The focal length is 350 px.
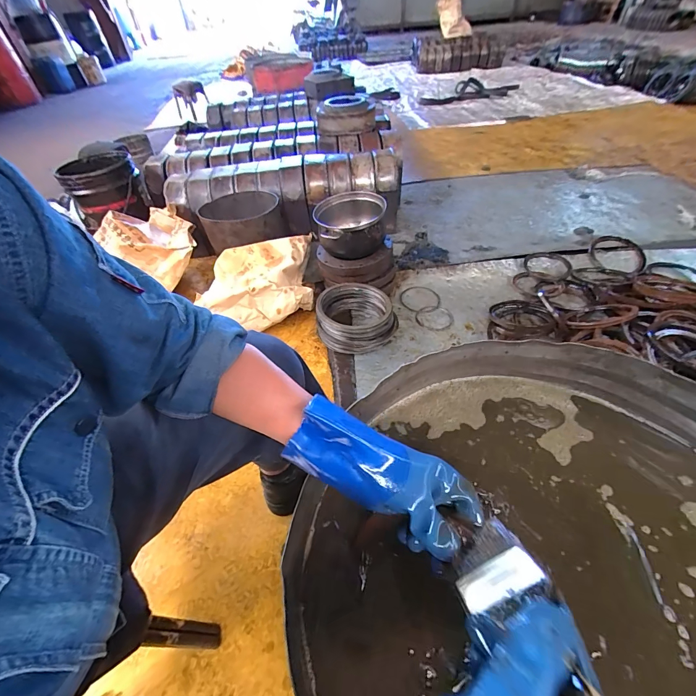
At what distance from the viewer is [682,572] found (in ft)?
1.25

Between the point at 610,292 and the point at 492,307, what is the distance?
13.99 inches

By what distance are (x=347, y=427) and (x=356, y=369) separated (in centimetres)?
60.0

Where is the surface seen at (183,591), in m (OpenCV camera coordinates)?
(-0.310, 0.459, 0.652)

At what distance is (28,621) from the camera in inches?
7.04

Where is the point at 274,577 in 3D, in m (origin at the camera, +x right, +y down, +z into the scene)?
(-0.139, 0.433, 0.651)

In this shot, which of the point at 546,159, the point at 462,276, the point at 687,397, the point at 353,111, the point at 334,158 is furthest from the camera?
the point at 546,159

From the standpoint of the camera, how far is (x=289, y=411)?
0.35 metres

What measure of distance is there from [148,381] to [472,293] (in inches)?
40.88

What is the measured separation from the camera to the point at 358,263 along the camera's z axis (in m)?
1.01

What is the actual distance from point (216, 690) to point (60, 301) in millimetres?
669

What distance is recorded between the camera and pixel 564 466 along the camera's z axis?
464 millimetres

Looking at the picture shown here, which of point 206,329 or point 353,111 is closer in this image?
point 206,329

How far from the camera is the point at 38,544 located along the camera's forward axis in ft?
0.64

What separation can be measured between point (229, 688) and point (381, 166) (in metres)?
1.51

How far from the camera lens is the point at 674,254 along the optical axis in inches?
49.53

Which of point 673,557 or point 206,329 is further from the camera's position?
point 673,557

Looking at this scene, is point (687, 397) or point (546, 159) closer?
point (687, 397)

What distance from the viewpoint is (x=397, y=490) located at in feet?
1.05

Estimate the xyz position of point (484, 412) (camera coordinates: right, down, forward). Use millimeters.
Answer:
(208, 98, 525)

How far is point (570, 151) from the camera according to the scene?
2240 mm

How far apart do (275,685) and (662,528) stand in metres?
0.60

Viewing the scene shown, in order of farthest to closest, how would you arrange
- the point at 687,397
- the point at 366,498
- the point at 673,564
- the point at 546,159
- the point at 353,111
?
the point at 546,159 → the point at 353,111 → the point at 687,397 → the point at 673,564 → the point at 366,498
